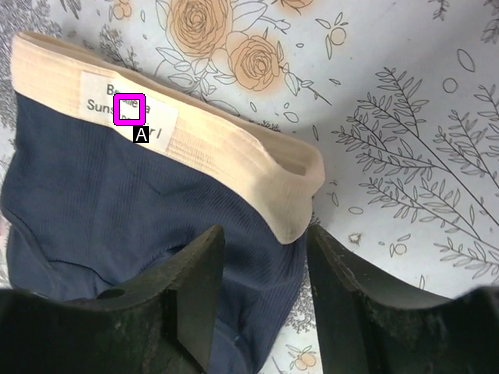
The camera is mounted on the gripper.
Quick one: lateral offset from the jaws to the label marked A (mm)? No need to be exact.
From here, 81 mm to the left.
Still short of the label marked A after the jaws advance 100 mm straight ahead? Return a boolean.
false
